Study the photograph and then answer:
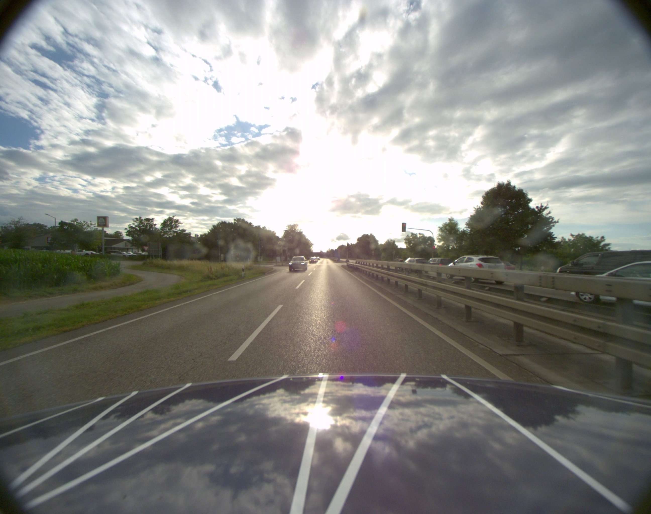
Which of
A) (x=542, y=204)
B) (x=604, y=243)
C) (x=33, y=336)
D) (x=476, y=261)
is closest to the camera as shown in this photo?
(x=33, y=336)

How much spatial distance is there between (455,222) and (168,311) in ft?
136

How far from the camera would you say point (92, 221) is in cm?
6222

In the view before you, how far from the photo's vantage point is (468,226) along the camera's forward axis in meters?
32.0

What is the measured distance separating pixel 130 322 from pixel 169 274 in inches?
869

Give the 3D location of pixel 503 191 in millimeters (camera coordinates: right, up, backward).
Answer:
(23519, 9002, -30433)

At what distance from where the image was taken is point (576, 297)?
2.70 metres

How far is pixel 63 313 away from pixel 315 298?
9.19m

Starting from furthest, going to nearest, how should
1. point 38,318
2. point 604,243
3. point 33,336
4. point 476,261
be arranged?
point 604,243, point 476,261, point 38,318, point 33,336

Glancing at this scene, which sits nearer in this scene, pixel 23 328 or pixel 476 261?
pixel 23 328

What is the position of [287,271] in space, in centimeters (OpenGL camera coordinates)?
(-434, -137, -2550)

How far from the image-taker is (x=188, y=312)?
7.23 meters

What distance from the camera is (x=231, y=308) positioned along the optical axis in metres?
7.76

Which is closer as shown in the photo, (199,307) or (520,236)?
(199,307)

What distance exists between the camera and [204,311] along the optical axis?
742cm

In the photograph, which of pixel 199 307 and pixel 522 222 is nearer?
pixel 199 307

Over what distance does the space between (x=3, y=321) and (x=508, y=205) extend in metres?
42.2

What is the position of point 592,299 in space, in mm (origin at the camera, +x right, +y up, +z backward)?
(2907, -438, -2505)

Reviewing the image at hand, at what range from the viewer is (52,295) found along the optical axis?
11274 mm

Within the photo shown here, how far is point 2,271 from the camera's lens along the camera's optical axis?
409 inches

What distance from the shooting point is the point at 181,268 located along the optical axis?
29597 millimetres

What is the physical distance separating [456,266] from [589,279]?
25.4 feet

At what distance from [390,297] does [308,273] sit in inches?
532
